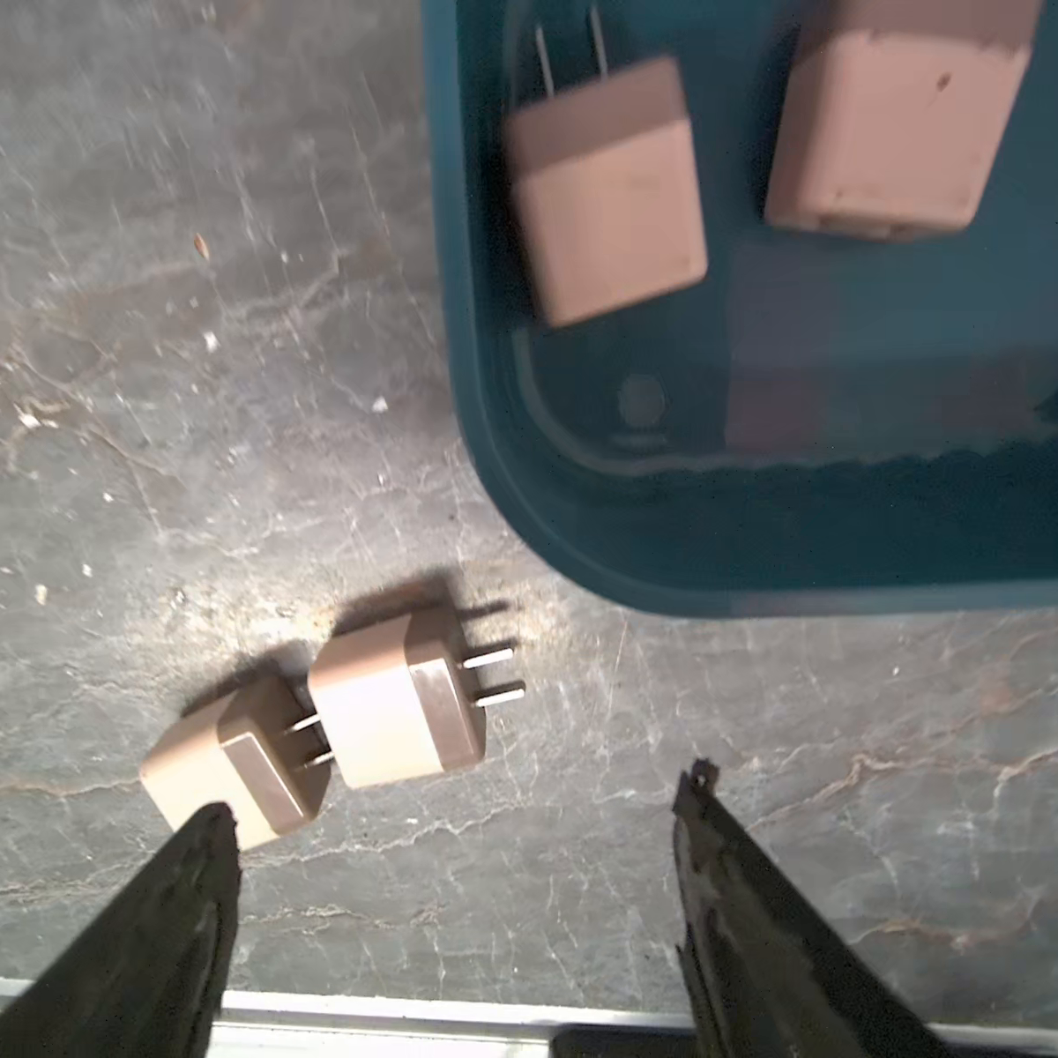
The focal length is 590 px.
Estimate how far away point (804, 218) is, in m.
0.144
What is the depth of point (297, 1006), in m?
0.238
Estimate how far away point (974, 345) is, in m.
0.168
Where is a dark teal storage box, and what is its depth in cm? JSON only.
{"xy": [994, 416], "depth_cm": 17.2}
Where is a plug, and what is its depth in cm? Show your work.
Pixel: (599, 145)
Opposite edges: (511, 180), (692, 142)
Span in the image = √((692 − 511)² + (180 − 142)²) = 185 px
Physical span ≈ 4.1 cm
Depth = focal length × physical span / span in the image = 590 × 4.1 / 185 = 13.1 cm
